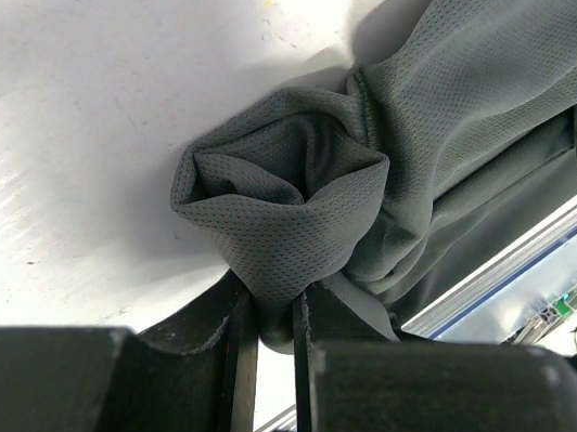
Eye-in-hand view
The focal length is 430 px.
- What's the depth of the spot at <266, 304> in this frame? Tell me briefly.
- It's about 115 mm away.
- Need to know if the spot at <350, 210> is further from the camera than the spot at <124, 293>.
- no
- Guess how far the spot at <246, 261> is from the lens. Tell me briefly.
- 108 mm from the camera.
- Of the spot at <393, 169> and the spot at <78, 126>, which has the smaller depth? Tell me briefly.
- The spot at <78, 126>, by the look of it.
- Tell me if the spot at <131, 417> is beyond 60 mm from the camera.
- no
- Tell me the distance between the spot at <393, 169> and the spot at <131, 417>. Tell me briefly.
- The distance is about 102 mm.
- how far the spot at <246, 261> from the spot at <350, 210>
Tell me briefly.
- Looks like 30 mm.
